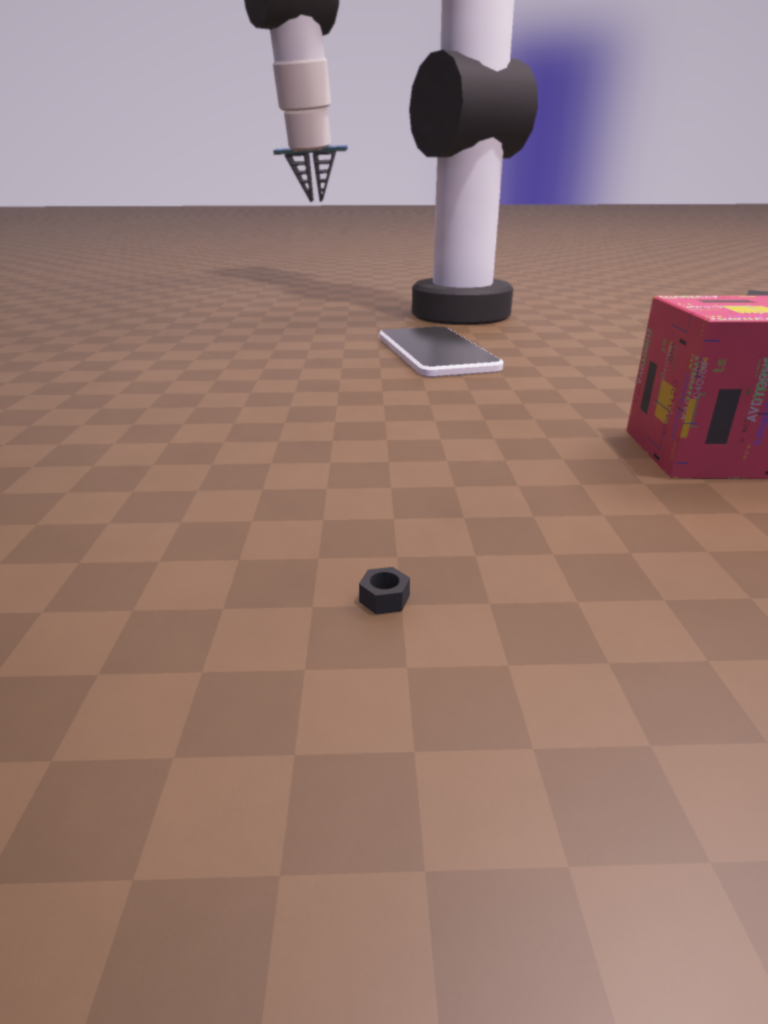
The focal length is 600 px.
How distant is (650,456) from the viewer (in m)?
0.33

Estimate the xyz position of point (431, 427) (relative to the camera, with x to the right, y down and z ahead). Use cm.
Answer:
(2.9, -5.2, 37.1)

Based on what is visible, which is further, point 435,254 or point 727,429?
point 435,254

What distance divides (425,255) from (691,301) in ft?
3.42

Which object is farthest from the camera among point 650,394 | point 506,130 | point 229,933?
point 506,130

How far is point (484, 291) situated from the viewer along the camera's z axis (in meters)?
0.62

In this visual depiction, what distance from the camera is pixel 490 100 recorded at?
0.55 m

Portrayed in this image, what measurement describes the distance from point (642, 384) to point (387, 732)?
26.2 centimetres

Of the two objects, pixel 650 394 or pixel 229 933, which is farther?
pixel 650 394

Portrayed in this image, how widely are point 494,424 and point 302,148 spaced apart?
655 mm

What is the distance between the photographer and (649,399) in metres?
0.33

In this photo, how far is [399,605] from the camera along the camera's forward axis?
0.21 meters

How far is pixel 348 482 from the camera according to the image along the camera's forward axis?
0.995 ft

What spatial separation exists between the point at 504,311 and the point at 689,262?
0.71 m

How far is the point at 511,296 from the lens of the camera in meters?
0.65

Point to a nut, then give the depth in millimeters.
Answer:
(384,597), 207 millimeters

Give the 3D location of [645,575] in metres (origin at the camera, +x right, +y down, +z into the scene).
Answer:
(0.100, 0.024, 0.231)

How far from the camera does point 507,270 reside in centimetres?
103.9
